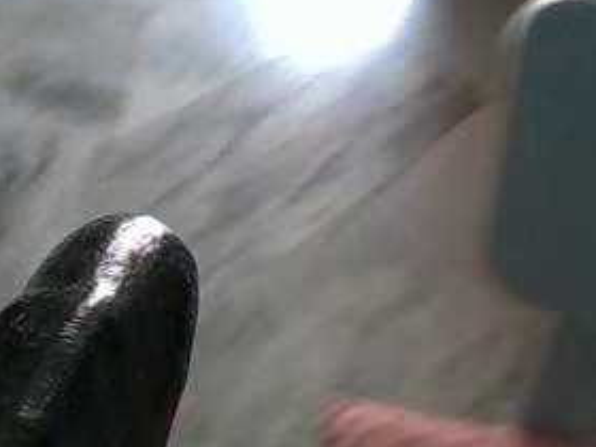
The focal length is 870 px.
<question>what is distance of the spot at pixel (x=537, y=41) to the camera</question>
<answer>16.3 inches</answer>
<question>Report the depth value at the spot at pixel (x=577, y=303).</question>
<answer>19.0 inches</answer>
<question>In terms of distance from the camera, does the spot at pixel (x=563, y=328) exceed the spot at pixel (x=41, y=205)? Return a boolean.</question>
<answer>false</answer>
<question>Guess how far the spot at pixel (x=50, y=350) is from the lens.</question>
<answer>3.0 inches</answer>
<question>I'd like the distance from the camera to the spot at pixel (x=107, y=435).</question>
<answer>3.2 inches</answer>
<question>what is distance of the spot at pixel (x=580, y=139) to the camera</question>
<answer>17.0 inches</answer>
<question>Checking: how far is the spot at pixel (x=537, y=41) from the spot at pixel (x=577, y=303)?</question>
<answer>6.2 inches</answer>
